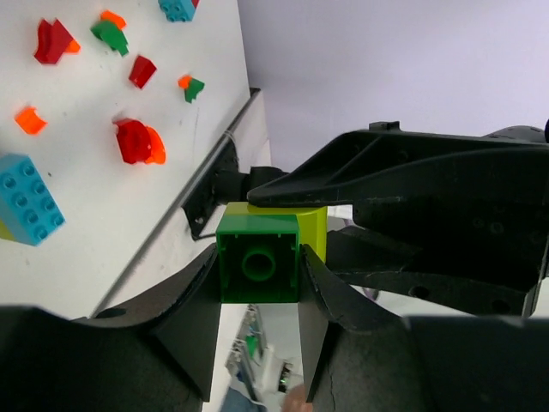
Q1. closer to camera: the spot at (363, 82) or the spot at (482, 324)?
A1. the spot at (482, 324)

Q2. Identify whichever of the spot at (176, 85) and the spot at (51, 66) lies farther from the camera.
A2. the spot at (176, 85)

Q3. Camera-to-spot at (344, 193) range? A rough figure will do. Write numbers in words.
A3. fifteen centimetres

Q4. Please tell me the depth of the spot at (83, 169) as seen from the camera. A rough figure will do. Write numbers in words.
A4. thirty-four centimetres

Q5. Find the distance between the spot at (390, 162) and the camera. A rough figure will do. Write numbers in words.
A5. seventeen centimetres

